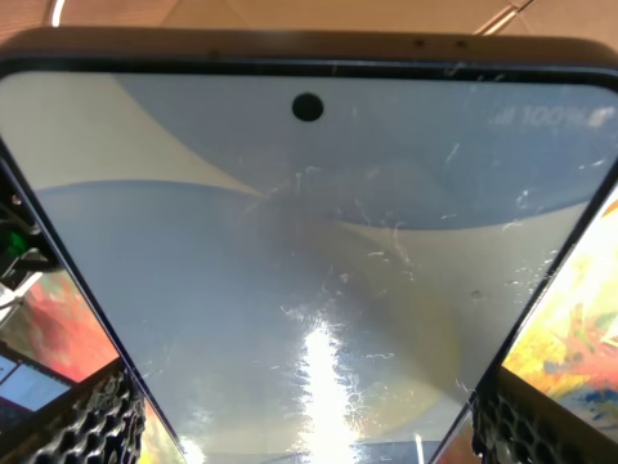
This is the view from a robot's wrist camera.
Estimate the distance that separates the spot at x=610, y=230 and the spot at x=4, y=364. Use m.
1.909 m
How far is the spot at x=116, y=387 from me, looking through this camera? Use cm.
7.9 cm
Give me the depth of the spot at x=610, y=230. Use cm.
89.5 cm
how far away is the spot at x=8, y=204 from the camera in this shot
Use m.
0.380 m
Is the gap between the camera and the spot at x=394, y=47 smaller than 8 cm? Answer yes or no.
yes
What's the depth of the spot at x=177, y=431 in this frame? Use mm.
103 mm
